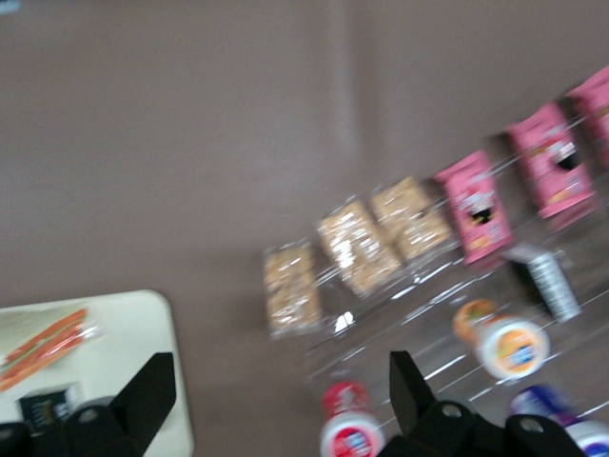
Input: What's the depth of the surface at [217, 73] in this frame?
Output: roughly 49cm
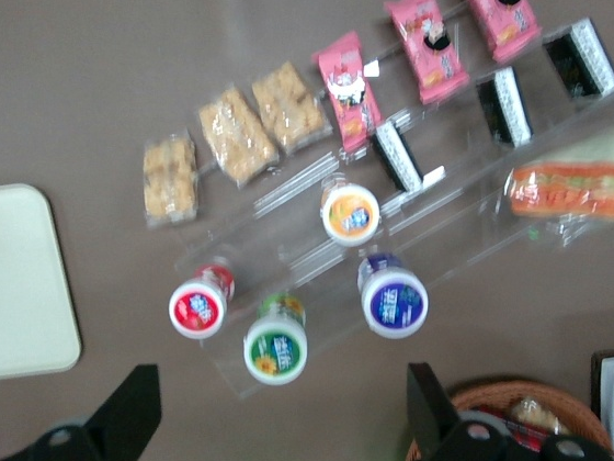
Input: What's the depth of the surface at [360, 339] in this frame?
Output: roughly 61cm
